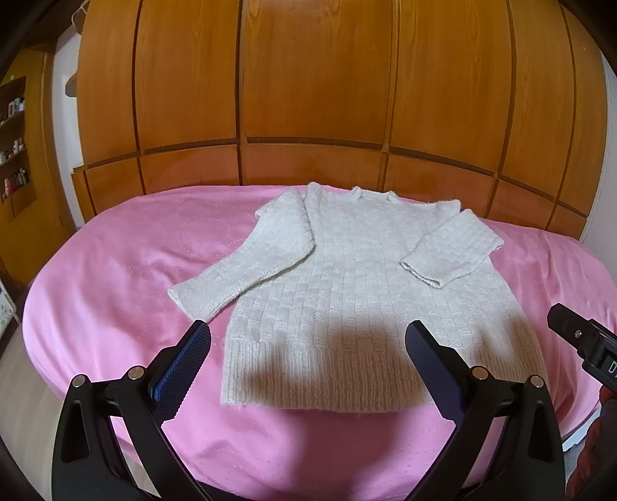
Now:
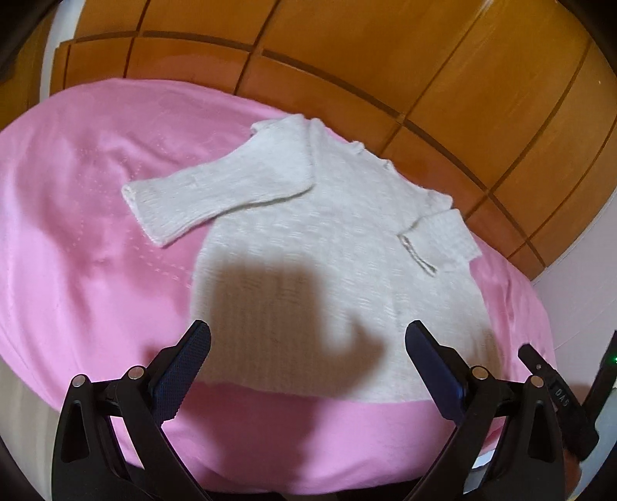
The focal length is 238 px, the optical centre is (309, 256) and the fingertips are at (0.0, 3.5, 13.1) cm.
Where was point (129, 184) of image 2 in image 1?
[172, 288]
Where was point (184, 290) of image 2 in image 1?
[220, 350]
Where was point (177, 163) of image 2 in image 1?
[205, 263]
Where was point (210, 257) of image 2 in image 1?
[235, 326]
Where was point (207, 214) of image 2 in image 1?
[230, 296]
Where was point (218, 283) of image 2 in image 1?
[242, 342]
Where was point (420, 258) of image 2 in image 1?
[422, 276]
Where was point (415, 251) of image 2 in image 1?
[417, 272]
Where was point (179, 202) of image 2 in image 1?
[209, 293]
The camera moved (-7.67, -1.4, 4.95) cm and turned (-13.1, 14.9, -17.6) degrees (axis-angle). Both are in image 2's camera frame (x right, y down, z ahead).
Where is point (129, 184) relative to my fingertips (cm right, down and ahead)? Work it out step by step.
Same point in image 1: (172, 288)
Lens distortion: too large to triangulate
Depth ≈ 17.3 cm
Right of the camera ≈ -17.4 cm
Down from the camera ≈ -6.9 cm
Offset = (right, down, depth) − fingertips = (-17.4, -6.9, 17.3) − (0.0, 3.5, 13.1) = (-17.4, -10.4, 4.2) cm
If I closed now, would that point be between the fingertips? no
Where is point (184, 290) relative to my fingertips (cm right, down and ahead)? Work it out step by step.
Same point in image 1: (220, 350)
Lens distortion: too large to triangulate
Depth ≈ 15.6 cm
Right of the camera ≈ -9.2 cm
Down from the camera ≈ 2.5 cm
Offset = (right, down, depth) − fingertips = (-9.2, 2.5, 15.6) − (0.0, 3.5, 13.1) = (-9.2, -1.0, 2.5) cm
If I closed now, would that point be between the fingertips? no
